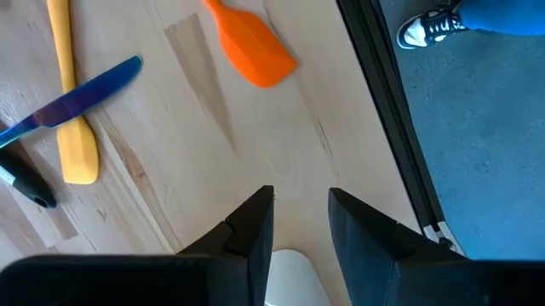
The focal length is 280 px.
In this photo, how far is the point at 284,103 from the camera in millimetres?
231

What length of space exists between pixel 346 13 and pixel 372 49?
0.113 feet

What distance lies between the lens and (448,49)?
913 millimetres

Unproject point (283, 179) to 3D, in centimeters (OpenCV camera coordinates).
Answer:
(0.9, 2.2, 24.7)

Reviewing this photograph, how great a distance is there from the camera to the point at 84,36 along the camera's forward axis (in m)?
0.234

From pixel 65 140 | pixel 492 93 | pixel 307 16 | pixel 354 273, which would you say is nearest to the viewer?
pixel 354 273

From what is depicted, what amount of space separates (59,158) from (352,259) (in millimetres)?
299

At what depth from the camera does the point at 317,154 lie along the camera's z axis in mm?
239

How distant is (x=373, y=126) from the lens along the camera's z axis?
0.749 ft

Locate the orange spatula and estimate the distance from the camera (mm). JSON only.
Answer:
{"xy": [248, 47], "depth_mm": 217}

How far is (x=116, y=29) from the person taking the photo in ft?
0.755

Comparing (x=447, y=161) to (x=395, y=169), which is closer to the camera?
(x=395, y=169)

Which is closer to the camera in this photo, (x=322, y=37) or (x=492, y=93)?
(x=322, y=37)

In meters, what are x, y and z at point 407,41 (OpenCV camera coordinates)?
(0.439, -0.377, 0.901)

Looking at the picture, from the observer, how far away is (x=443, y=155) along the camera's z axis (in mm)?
998

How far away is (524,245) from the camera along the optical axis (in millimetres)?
1055

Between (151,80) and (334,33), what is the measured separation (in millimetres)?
158

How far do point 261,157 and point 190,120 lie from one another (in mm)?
71
